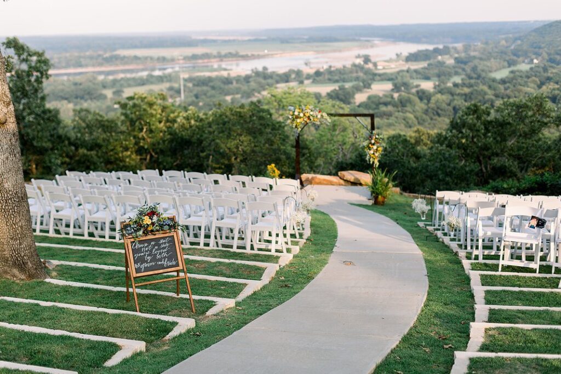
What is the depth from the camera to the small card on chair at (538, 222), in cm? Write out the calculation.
Edges: (529, 221), (545, 226)
Physical span parallel to the image plane ≈ 23.9 cm
Span in pixels = √((545 - 529)² + (226 - 221)²) = 17 px
Focal length ≈ 590 px
Depth = focal length × physical span / span in pixels = 590 × 23.9 / 17 = 829.5 cm
